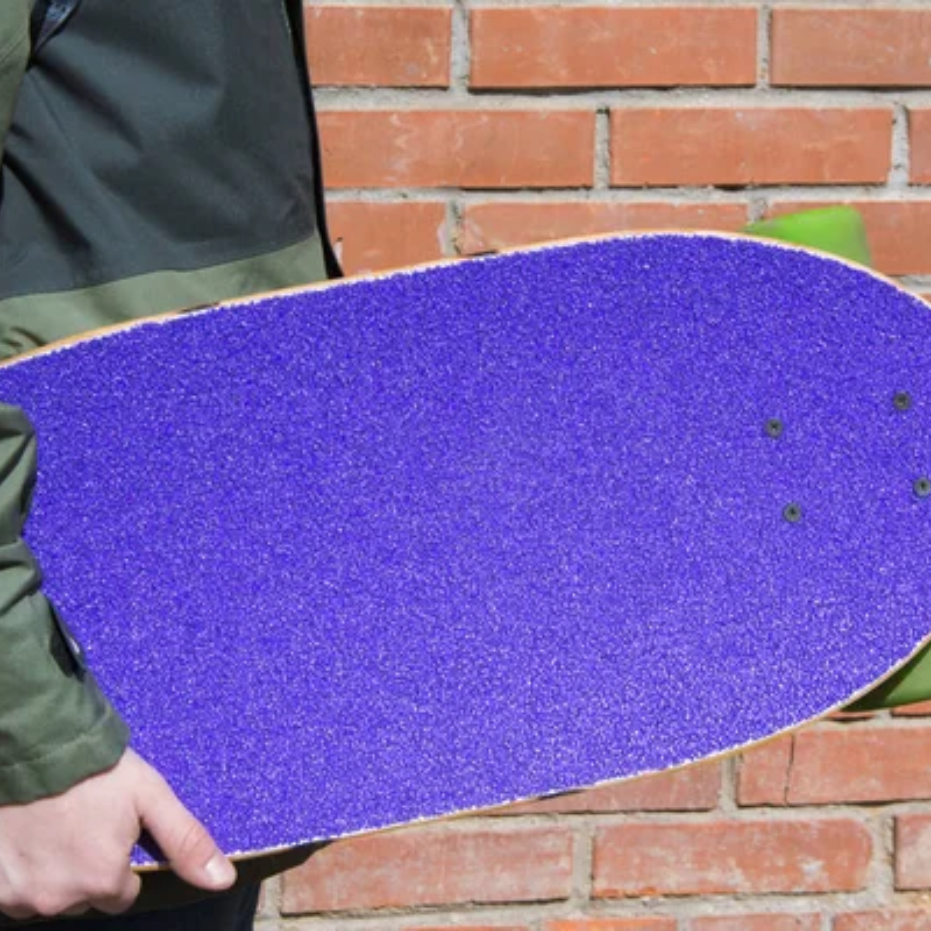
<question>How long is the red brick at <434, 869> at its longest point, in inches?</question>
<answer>Best guess, 8.8 in.</answer>
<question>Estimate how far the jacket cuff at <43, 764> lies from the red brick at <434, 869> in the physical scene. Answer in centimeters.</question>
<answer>I get 76.8 cm.</answer>
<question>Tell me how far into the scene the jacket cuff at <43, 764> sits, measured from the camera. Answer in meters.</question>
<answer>The camera is 1.341 m from the jacket cuff at <43, 764>.</answer>
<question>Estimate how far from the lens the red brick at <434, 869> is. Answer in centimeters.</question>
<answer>Maybe 207.3 cm.</answer>
